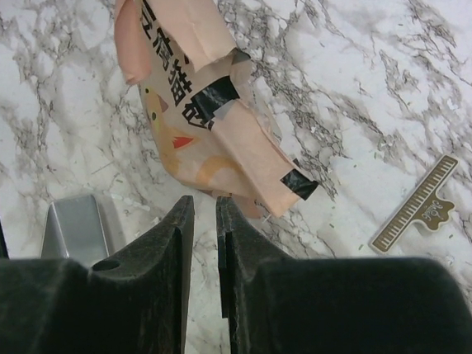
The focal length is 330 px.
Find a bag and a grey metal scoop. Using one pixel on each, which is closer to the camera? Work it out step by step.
Bag: at (217, 145), depth ≈ 25.2 cm
Grey metal scoop: at (74, 233), depth ≈ 36.7 cm
Comparison: 25.2 < 36.7
Answer: bag
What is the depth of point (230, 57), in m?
0.218
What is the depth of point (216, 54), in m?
0.182
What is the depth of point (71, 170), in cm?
40.5
